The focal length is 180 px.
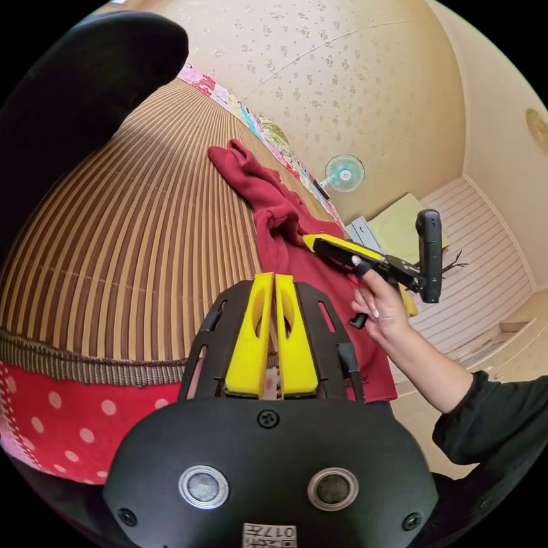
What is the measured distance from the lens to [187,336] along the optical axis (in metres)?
0.122

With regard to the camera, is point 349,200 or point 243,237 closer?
point 243,237

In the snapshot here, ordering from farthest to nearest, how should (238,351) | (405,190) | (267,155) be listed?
1. (405,190)
2. (267,155)
3. (238,351)

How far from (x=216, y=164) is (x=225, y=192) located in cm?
7.4

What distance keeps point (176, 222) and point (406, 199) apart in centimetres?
363.8

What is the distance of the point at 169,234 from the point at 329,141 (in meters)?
2.292

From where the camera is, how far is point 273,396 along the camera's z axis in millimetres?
164

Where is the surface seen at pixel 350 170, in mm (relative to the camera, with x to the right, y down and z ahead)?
(852, -1164, 1717)

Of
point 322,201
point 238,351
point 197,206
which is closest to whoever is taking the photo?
point 238,351

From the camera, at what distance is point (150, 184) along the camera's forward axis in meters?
0.161

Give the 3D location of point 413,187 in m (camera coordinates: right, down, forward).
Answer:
(2.484, -1.585, 2.424)

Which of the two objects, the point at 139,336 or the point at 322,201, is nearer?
the point at 139,336

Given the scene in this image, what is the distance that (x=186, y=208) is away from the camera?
0.190m

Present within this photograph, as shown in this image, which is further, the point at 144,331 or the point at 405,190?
the point at 405,190

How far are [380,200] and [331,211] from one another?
173.4cm

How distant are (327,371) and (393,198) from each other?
3645 mm

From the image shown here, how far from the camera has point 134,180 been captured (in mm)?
145

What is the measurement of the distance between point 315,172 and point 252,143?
5.696 ft

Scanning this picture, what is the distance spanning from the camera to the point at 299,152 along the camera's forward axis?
1.810 meters

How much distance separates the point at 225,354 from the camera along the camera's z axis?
0.070 m

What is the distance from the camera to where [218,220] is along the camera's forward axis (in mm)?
227

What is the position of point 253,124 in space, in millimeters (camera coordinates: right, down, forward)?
(-153, -1115, 1072)

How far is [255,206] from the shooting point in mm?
312
